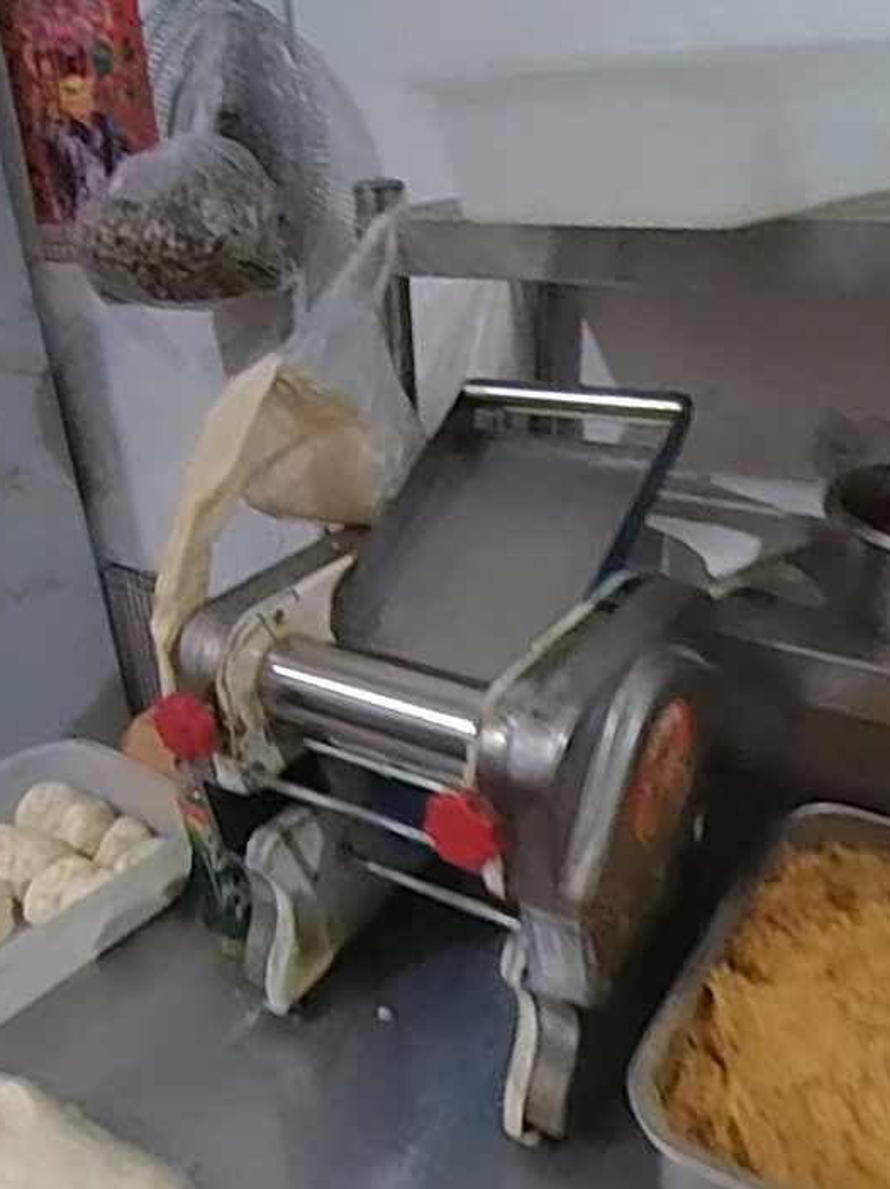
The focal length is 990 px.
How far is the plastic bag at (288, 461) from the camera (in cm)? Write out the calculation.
Edges: (402, 204), (164, 693)
Real size ≈ 39.4 cm
Apparent size = √((402 − 164)² + (693 − 204)²) = 544 px
Depth = focal length × real size ÷ apparent size = 990 × 39.4 ÷ 544 = 71.7 cm
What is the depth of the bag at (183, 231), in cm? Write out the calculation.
Edges: (75, 226), (290, 226)
Real size ≈ 22.0 cm
Apparent size = 290 − 75 = 215 px
Depth = focal length × real size ÷ apparent size = 990 × 22.0 ÷ 215 = 101.3 cm
